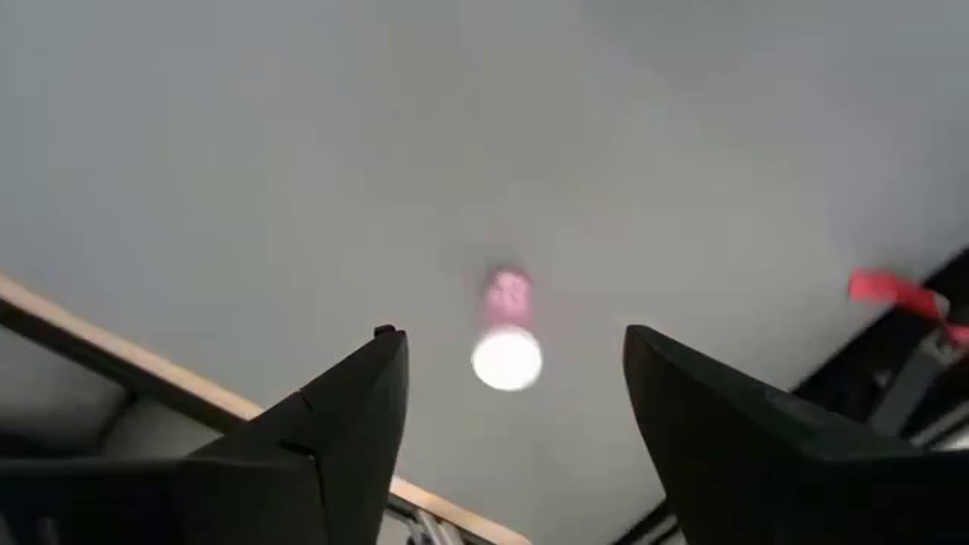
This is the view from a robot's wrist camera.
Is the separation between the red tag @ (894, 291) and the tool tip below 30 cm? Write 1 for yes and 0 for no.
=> 1
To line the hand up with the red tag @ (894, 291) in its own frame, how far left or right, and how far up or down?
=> right 17.5 cm; down 3.2 cm
